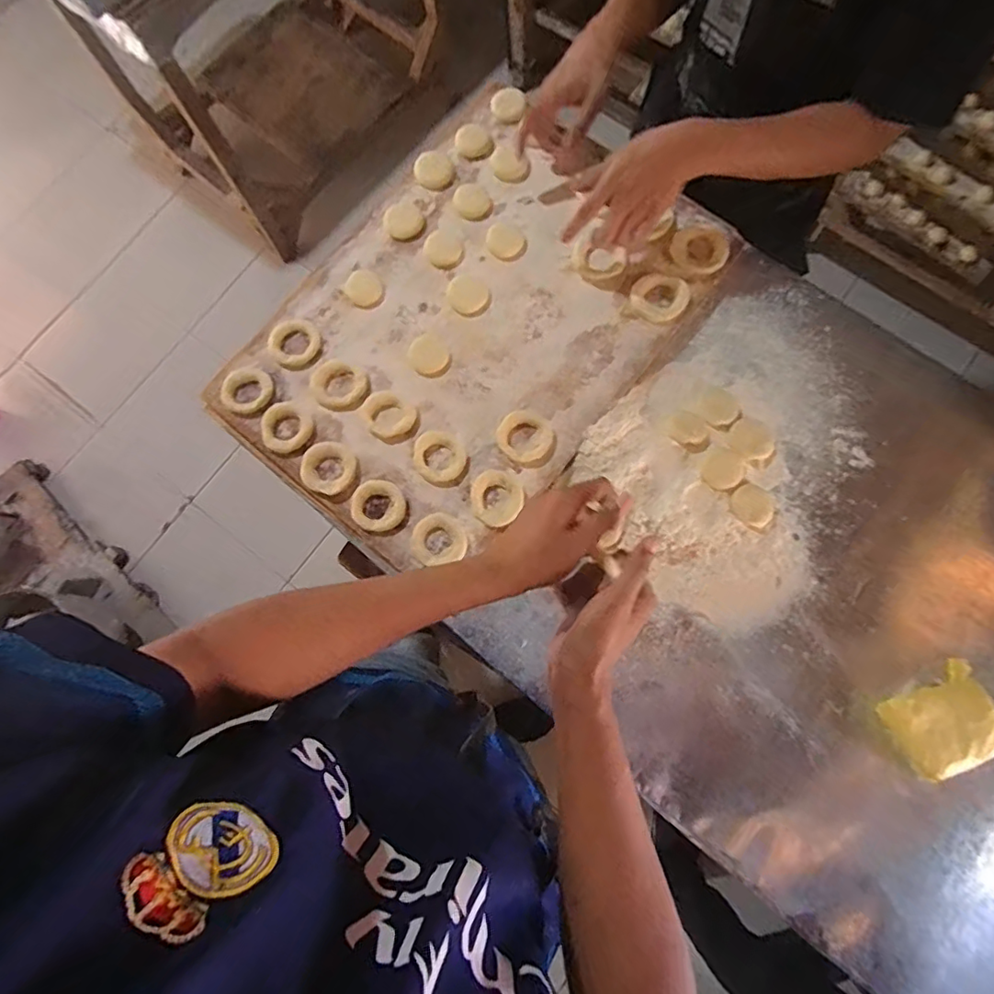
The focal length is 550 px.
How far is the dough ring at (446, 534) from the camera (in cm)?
65.3
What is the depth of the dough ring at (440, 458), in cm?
66.8
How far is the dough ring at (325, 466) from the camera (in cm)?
66.5
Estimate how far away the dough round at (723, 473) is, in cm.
65.5
